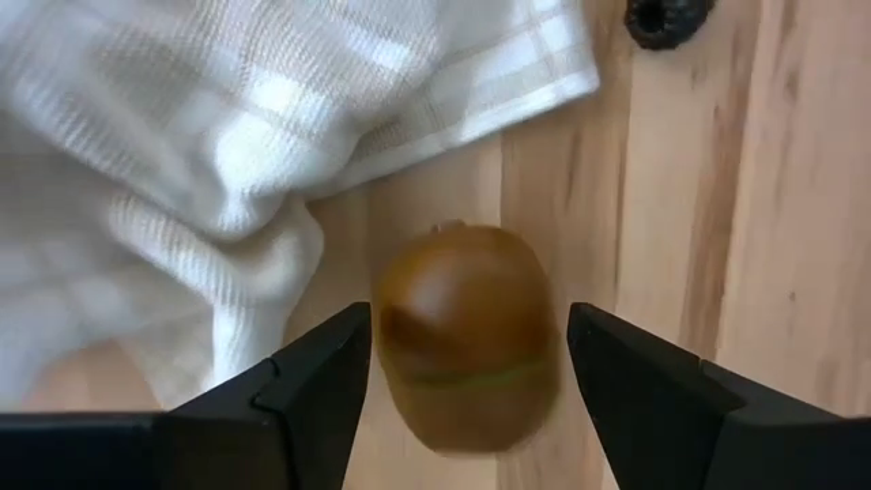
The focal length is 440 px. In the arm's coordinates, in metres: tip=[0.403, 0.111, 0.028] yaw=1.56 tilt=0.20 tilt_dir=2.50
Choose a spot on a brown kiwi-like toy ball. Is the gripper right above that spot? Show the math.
Brown kiwi-like toy ball: pixel (464, 355)
Spot straight below the gripper: (473, 315)
Offset right in the picture ≈ -0.003 m
Offset up in the picture ≈ -0.011 m
Picture right, in the arm's axes = (cos(yaw), sin(yaw)) = (cos(1.56), sin(1.56)) = (0.011, 1.000)
Picture up, in the arm's axes = (-sin(yaw), cos(yaw)) = (-1.000, 0.011)
Move = offset right × picture right + offset up × picture up = -0.003 × (0.011, 1.000) + (-0.011) × (-1.000, 0.011) = (0.011, -0.003) m
Goal = tip + move = (0.403, 0.111) + (0.011, -0.003) = (0.414, 0.108) m
Length of the move = √(0.011² + (-0.003)²) = 0.011 m
Lined up (within 0.02 m)? 0.011 < 0.02, so yes
